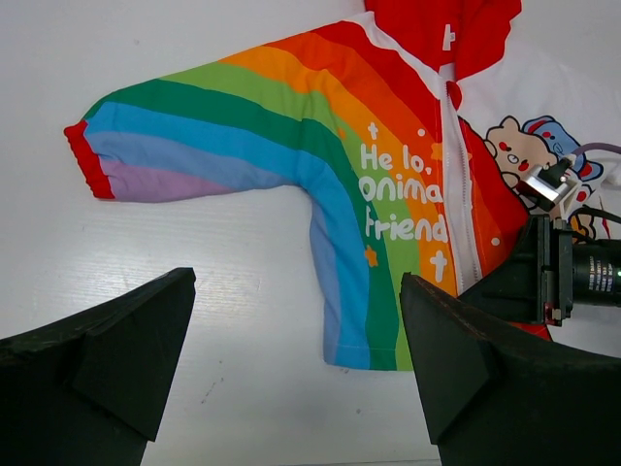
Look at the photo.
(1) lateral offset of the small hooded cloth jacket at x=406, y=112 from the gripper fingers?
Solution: right by 0.112 metres
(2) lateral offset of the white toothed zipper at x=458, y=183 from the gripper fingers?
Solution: right by 0.172 metres
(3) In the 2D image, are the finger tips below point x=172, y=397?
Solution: no
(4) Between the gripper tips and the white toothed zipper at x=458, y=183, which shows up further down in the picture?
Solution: the gripper tips
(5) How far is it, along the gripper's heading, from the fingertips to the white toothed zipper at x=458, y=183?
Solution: approx. 0.241 metres
